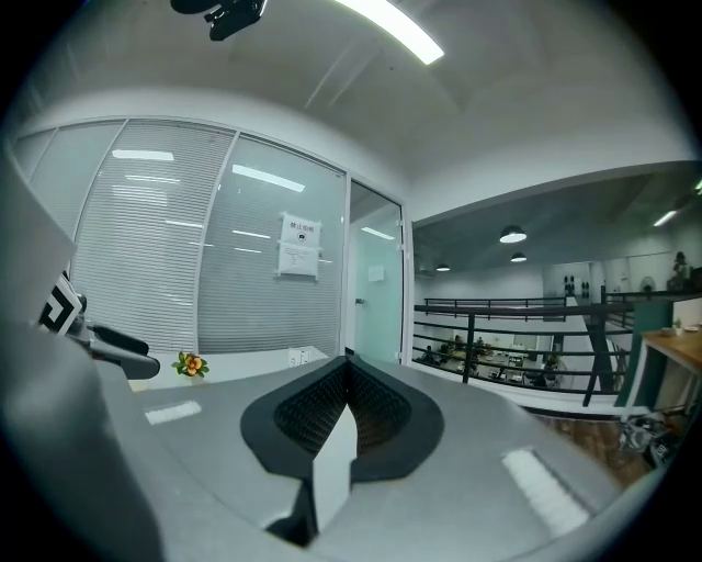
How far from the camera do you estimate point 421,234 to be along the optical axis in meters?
4.73

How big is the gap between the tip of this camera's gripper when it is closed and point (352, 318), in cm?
259.3

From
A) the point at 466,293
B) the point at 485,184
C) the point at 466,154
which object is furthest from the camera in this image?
the point at 466,293

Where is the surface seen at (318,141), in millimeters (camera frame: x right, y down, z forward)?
(-304, -1355, 1359)

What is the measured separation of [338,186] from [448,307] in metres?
1.76

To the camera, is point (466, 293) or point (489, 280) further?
point (466, 293)

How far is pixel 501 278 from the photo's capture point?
431.6cm

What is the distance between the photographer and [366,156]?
1.72m

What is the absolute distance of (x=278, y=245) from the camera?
114.1 cm

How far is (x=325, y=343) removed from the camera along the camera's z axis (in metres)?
1.31

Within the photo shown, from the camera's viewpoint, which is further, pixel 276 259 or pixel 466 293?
pixel 466 293

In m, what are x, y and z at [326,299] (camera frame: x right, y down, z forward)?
(-0.188, 0.175, 1.337)

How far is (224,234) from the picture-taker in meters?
0.93

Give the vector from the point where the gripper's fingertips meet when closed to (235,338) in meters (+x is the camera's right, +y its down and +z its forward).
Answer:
(-0.747, 0.350, 0.829)

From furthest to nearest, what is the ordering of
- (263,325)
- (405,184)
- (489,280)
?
(489,280) > (405,184) > (263,325)

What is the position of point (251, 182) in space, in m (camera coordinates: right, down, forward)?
(-0.724, -0.705, 1.030)

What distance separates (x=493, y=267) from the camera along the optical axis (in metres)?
4.50

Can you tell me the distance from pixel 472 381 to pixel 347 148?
292.0 centimetres

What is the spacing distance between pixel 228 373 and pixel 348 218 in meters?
1.43

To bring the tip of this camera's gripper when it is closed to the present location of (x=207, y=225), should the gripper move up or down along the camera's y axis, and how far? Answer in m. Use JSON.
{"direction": "up", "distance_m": 0.390}

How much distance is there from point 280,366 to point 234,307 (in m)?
0.54

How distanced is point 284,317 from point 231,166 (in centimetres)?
120.1

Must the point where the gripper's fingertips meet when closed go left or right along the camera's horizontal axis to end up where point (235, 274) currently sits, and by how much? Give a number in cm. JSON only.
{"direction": "left", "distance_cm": 74.3}

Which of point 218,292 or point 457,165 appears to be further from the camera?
point 457,165

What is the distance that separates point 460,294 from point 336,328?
18.930ft

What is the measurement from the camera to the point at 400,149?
2120mm

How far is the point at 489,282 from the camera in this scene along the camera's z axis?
15.155 ft
